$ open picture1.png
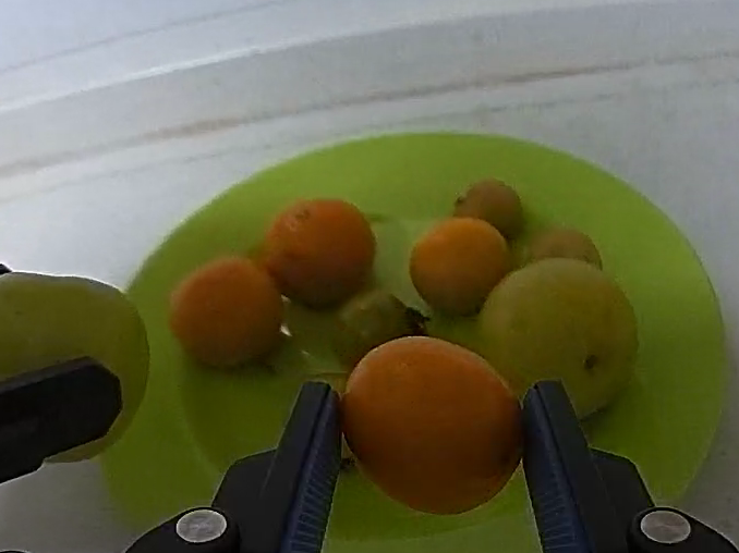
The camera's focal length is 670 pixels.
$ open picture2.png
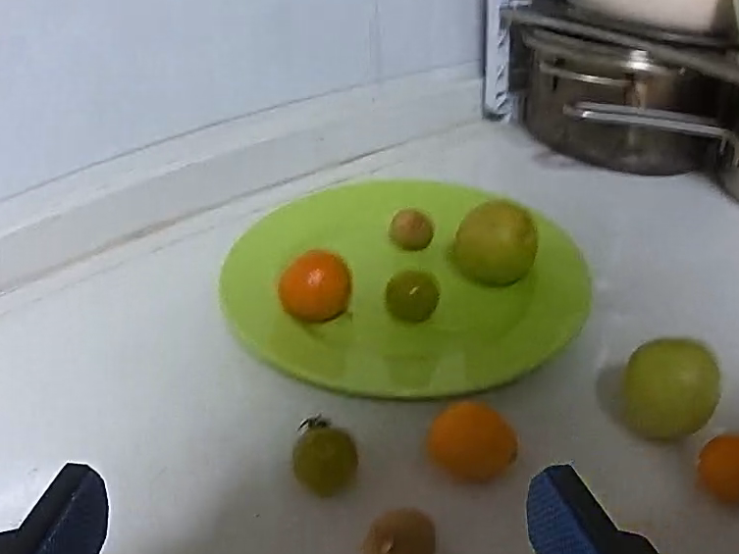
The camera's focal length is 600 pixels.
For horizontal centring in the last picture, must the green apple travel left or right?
Left.

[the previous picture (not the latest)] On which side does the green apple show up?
Right.

